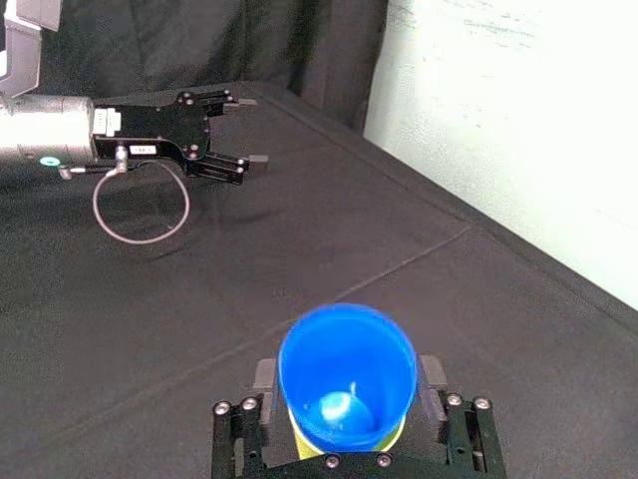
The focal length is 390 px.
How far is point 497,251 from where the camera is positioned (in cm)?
45.8

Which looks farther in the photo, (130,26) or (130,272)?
(130,26)

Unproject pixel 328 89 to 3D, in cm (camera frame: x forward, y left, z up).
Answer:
(81.6, -1.2, 32.6)

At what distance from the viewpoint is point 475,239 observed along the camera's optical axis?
18.61 inches

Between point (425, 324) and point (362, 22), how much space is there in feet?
1.98

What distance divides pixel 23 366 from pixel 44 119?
0.19m

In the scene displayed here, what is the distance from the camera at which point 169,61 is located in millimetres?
721

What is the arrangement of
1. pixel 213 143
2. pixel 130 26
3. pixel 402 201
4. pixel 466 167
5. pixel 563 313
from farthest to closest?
pixel 466 167 → pixel 130 26 → pixel 213 143 → pixel 402 201 → pixel 563 313

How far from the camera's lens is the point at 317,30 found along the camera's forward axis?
795 millimetres

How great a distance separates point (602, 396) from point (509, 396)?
8.1 cm

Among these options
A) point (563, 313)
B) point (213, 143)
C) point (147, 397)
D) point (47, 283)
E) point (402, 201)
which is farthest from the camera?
point (213, 143)

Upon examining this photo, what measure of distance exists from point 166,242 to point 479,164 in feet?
2.12

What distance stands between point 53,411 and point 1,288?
0.15 meters

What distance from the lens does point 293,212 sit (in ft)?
1.58

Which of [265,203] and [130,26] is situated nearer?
[265,203]

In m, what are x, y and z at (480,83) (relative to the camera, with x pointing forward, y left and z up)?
(0.746, -0.302, 0.311)

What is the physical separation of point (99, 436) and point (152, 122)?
0.26 metres

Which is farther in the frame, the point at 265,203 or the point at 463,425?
the point at 265,203

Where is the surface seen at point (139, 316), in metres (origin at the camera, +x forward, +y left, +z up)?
(0.343, 0.161, -0.062)

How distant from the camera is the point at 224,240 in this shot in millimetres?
431

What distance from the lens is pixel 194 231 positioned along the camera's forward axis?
0.44 metres

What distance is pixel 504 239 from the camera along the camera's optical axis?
47.7cm

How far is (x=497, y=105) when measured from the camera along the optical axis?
73.3 centimetres
